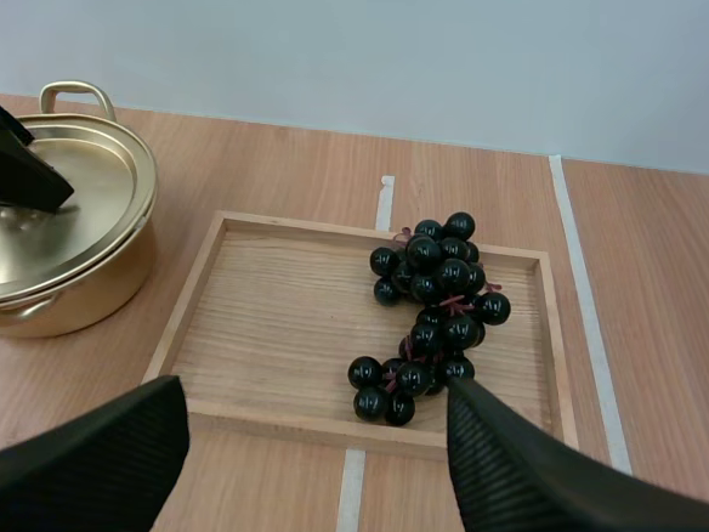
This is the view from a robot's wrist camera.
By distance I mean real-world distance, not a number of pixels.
Pixel (471, 181) lies at a distance from pixel (620, 402) of about 227 millimeters.
In camera coordinates, pixel (620, 402) has a depth of 307 millimeters.
In terms of distance to the camera, between pixel (352, 134) and pixel (646, 245) the larger belongs to pixel (352, 134).
The image puts pixel (572, 89) at a depth of 410 millimeters.
Taking depth into account, pixel (550, 402) and pixel (352, 134) are 312 millimeters apart.
Comparing pixel (471, 181) and pixel (45, 295), the smaller distance from the camera belongs to pixel (45, 295).
Pixel (550, 402) sits 295 millimeters from the camera.
